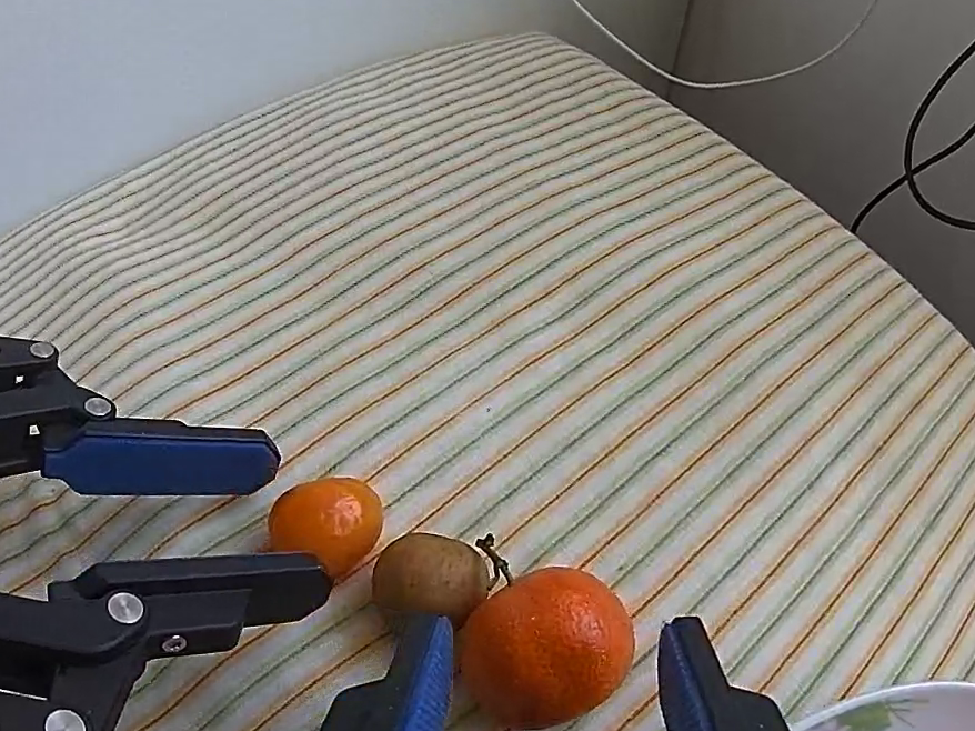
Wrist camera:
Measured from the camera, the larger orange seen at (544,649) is 13.2 cm away.
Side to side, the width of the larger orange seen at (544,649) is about 3.7 cm.
